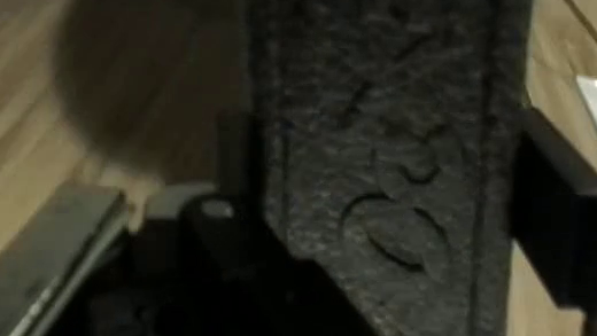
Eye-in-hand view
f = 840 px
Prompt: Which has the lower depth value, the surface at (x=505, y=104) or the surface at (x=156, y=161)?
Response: Pretty sure it's the surface at (x=505, y=104).

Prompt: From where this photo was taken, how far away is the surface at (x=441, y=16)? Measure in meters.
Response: Roughly 0.152 m from the viewpoint.

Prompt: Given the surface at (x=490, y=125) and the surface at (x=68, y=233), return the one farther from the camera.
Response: That would be the surface at (x=490, y=125).

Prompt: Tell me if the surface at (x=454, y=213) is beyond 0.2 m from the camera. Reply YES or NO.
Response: NO

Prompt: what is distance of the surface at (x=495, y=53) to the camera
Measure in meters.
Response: Somewhere near 0.153 m.

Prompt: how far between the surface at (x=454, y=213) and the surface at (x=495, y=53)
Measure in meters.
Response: 0.032 m or so.

